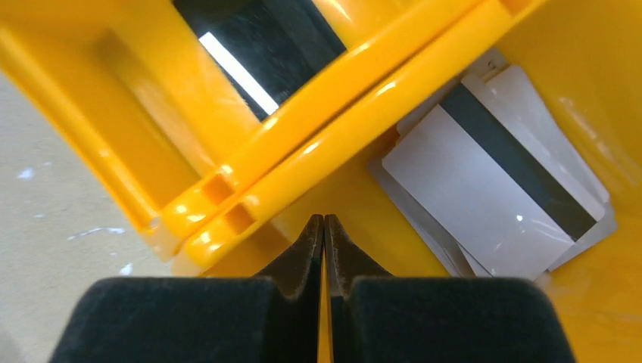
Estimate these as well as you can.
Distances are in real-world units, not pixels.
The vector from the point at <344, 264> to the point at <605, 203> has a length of 5.1 in.
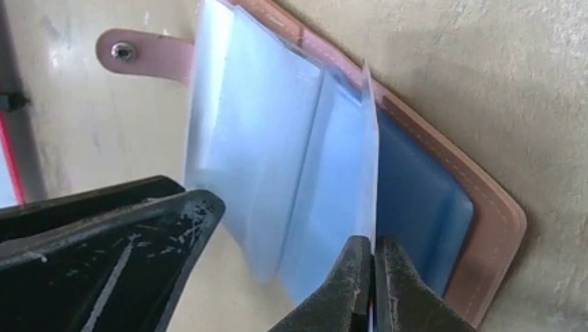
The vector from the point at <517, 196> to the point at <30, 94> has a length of 19.4 in.
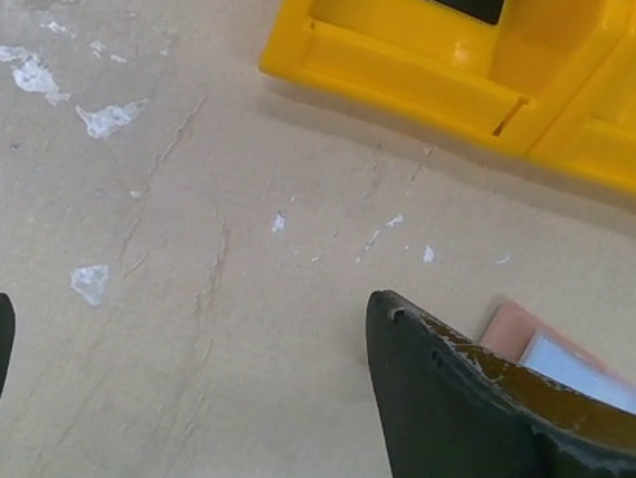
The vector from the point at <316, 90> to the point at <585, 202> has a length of 5.6 in.
